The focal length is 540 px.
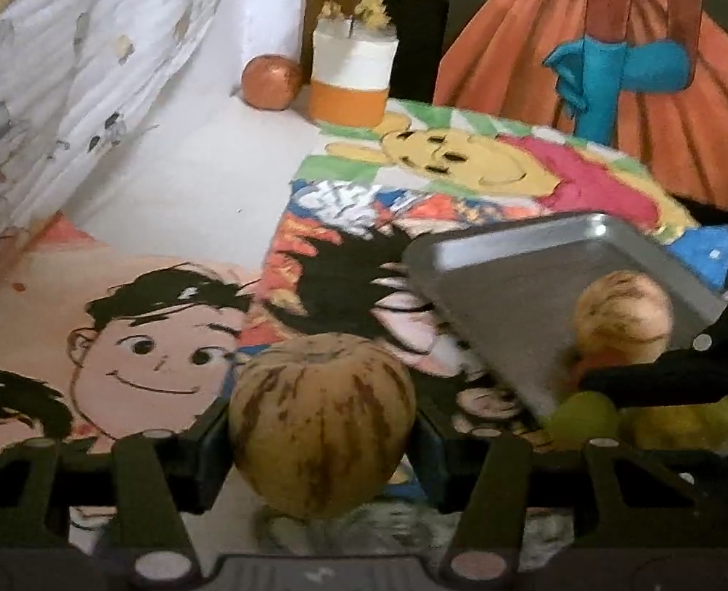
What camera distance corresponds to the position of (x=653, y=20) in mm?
665

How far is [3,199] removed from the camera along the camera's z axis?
0.643ft

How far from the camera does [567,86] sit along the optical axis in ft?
2.456

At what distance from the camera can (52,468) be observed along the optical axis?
0.080 m

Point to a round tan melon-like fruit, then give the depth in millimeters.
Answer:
(322, 425), 119 millimeters

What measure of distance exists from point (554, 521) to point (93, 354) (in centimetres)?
20.3

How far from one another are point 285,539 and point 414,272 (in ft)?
0.565

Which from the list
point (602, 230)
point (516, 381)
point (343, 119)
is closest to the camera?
point (516, 381)

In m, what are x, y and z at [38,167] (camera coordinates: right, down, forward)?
(-0.155, -0.061, 0.218)

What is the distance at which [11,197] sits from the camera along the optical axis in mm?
202

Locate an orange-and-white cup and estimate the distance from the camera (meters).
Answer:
[353,82], 0.482 meters

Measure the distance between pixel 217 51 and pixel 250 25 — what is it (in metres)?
0.092

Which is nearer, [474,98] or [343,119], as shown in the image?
[343,119]

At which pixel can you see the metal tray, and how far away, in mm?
(498, 285), 312 mm

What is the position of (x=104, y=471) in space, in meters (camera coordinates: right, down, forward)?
(-0.047, 0.033, 0.087)

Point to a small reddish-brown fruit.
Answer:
(272, 82)

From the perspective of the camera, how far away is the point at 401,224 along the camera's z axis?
1.181 ft

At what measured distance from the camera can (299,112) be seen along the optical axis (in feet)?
1.785

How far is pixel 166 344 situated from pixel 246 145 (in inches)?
10.19

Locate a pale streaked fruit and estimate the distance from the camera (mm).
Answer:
(621, 316), 234 mm

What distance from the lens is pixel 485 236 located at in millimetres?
337

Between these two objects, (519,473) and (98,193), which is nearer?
(519,473)
